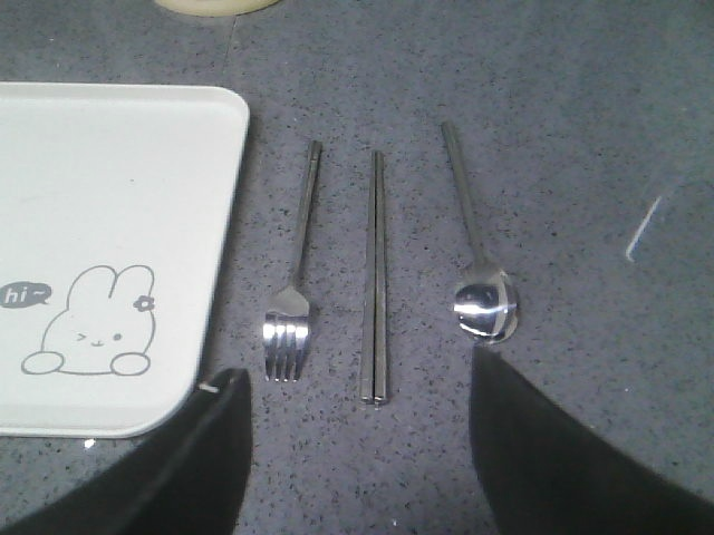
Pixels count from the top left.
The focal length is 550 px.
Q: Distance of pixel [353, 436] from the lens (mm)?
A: 275mm
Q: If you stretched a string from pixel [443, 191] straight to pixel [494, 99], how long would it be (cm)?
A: 10.8cm
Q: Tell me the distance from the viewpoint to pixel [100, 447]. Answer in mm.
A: 272mm
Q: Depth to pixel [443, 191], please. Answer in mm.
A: 372mm
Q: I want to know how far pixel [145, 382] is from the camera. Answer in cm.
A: 29.0cm
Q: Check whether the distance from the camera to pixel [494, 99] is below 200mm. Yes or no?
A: no
